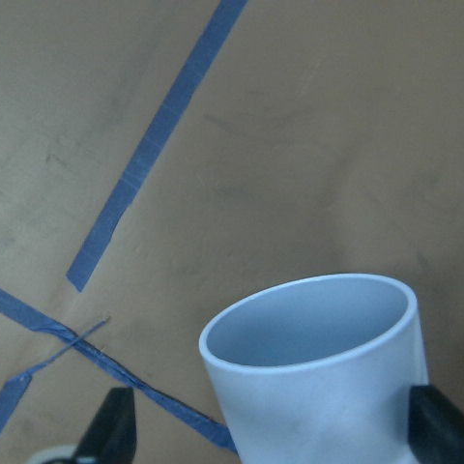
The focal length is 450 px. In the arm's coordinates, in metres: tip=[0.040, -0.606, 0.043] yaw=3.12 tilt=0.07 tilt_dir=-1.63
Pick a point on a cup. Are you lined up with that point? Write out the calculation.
Cup: pixel (320, 340)
Going straight down, the gripper lands at: (268, 395)
Error right in the picture ~ 0.026 m
Error up in the picture ~ 0.010 m
Picture right, in the arm's axes = (cos(yaw), sin(yaw)) = (cos(3.12), sin(3.12)) = (-1.000, 0.022)
Picture up, in the arm's axes = (-sin(yaw), cos(yaw)) = (-0.022, -1.000)
Move = error right * picture right + error up * picture up = 0.026 * (-1.000, 0.022) + 0.010 * (-0.022, -1.000) = (-0.026, -0.009) m
New position = tip + move = (0.040, -0.606) + (-0.026, -0.009) = (0.014, -0.615) m
Distance to move = sqrt((-0.026)**2 + (-0.009)**2) = 0.028 m
Lined up (within 0.02 m)? 0.028 >= 0.02, so no
